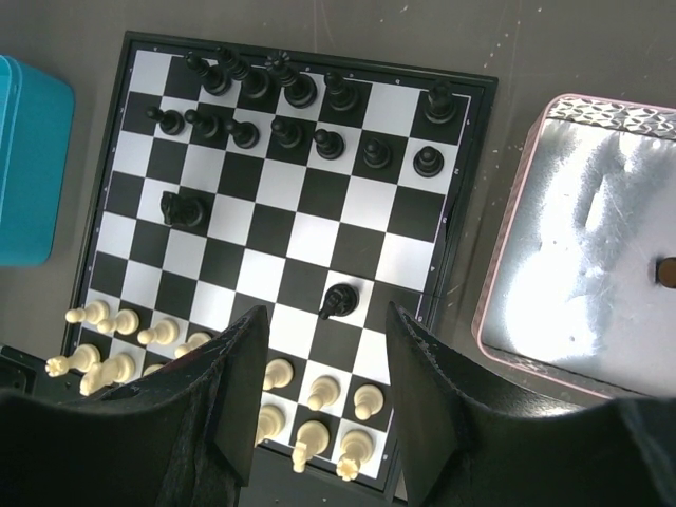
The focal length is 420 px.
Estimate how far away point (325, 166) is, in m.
0.314
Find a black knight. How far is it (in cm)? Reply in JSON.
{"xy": [182, 209], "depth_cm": 31.7}
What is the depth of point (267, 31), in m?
0.349
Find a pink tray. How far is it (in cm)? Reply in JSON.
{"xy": [592, 232], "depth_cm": 28.7}
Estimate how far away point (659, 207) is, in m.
0.277
